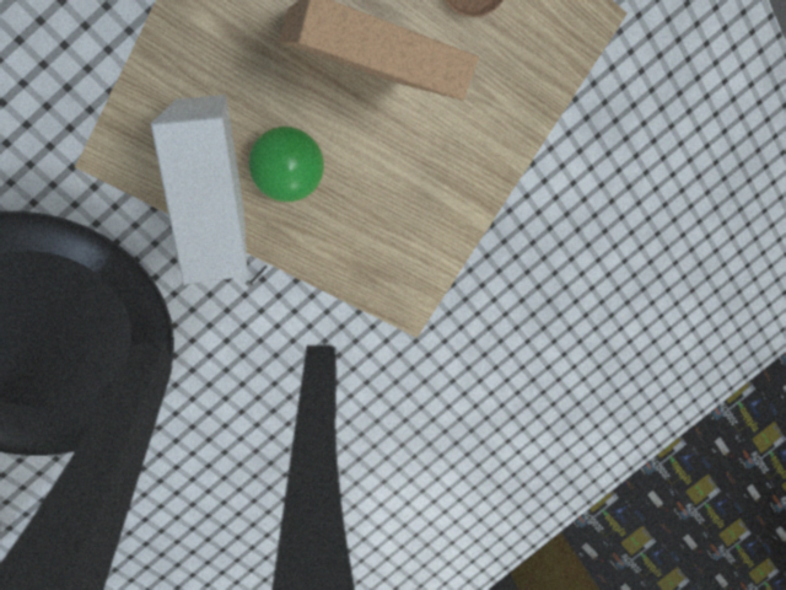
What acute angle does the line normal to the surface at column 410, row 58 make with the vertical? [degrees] about 0 degrees
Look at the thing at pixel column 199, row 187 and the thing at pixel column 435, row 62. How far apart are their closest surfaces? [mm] about 56 mm
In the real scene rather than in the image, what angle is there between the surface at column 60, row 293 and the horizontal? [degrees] about 0 degrees
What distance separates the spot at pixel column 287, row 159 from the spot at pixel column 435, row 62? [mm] about 148 mm
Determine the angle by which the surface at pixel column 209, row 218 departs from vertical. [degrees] about 90 degrees
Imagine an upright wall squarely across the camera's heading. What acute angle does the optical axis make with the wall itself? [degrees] about 25 degrees
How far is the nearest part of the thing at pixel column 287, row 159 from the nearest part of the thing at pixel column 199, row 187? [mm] about 9 mm
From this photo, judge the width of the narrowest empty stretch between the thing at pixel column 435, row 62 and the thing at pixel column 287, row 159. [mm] about 54 mm
